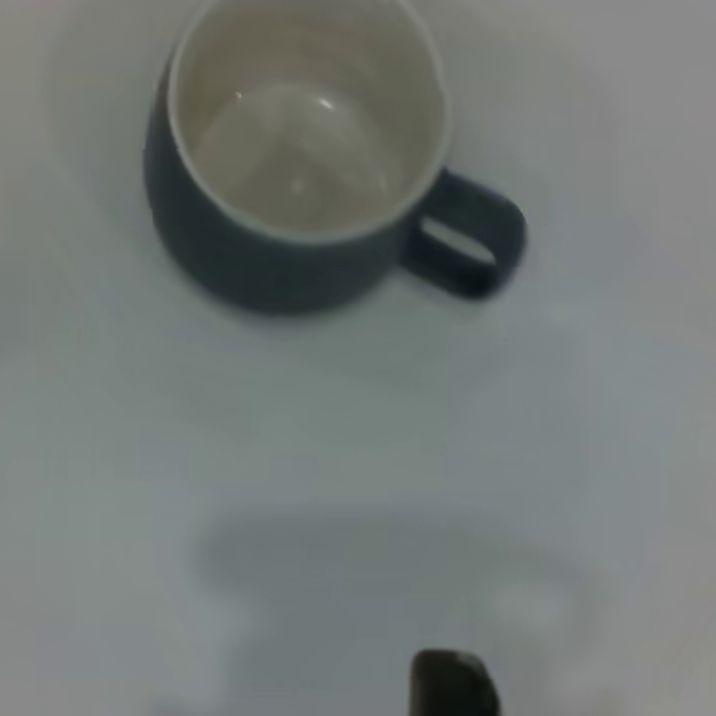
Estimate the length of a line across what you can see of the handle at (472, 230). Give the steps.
True size ≈ 3.9 cm
Opposite edges: (447, 289), (491, 190)
Size in the image = √((491 − 447)² + (289 − 190)²) = 108 px
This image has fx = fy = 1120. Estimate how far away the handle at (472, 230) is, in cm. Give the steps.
Depth = focal length × true size ÷ size in the image = 1120 × 3.9 ÷ 108 = 40.4 cm
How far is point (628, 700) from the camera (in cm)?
38.6
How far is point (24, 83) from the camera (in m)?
0.395
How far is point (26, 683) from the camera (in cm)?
36.9
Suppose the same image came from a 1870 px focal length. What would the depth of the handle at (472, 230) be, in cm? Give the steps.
Depth = focal length × true size ÷ size in the image = 1870 × 3.9 ÷ 108 = 67.5 cm
